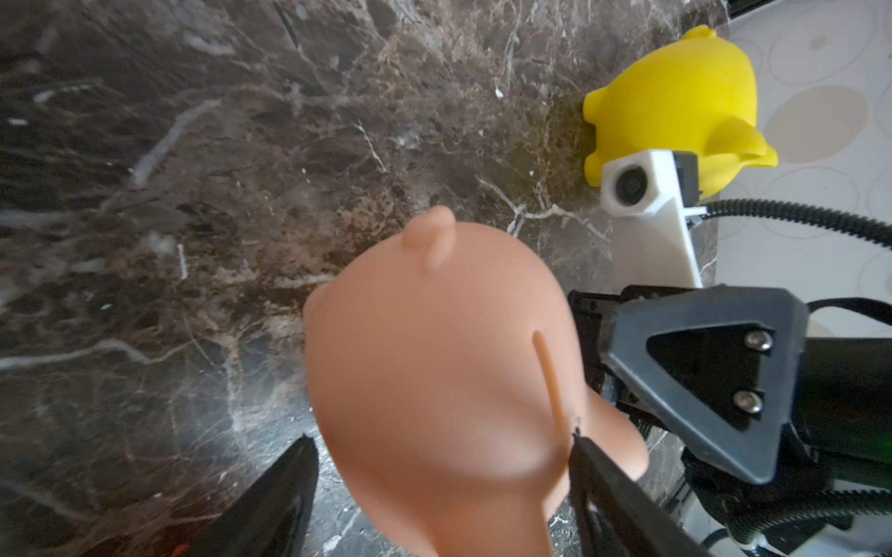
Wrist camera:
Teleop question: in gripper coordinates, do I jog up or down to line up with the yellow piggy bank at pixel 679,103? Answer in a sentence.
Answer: In the tool frame, the vertical direction toward the yellow piggy bank at pixel 679,103 is up.
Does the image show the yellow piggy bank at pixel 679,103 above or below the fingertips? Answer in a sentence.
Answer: In the image, the yellow piggy bank at pixel 679,103 is above the fingertips.
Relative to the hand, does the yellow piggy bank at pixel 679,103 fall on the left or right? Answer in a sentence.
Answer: To center on the yellow piggy bank at pixel 679,103, the arm must translate right.
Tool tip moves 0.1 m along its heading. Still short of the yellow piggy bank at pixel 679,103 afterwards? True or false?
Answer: true
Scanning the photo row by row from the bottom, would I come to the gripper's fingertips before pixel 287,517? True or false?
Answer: False.
